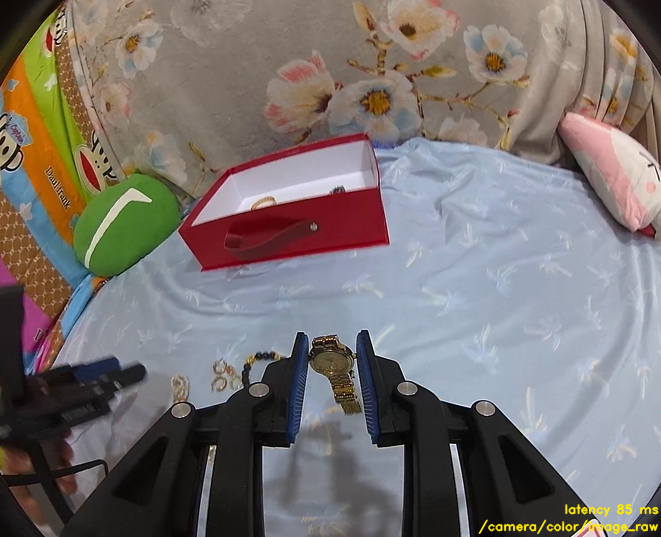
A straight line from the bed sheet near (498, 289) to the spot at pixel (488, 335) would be 7.1cm long.
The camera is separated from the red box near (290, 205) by 32.9cm.
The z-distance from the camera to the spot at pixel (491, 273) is 27.2cm.
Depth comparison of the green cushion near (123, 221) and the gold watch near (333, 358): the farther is the green cushion.
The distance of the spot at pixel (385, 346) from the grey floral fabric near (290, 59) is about 57.1cm.
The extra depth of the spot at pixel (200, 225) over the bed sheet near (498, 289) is 10.8cm.
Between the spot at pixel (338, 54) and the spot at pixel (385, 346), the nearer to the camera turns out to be the spot at pixel (385, 346).
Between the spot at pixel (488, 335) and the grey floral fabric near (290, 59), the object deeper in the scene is the grey floral fabric near (290, 59).
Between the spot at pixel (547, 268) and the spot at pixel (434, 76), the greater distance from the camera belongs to the spot at pixel (434, 76).
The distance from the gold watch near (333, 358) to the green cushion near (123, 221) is 71.9cm.
